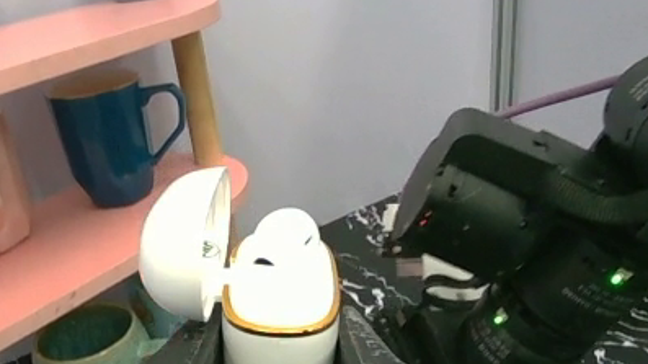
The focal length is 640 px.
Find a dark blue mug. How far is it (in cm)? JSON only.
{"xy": [97, 108], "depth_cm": 53.1}
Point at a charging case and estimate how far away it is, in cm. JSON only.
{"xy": [278, 291], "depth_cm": 11.6}
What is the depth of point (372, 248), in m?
0.851
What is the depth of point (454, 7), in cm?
91.9
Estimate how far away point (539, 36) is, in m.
0.934
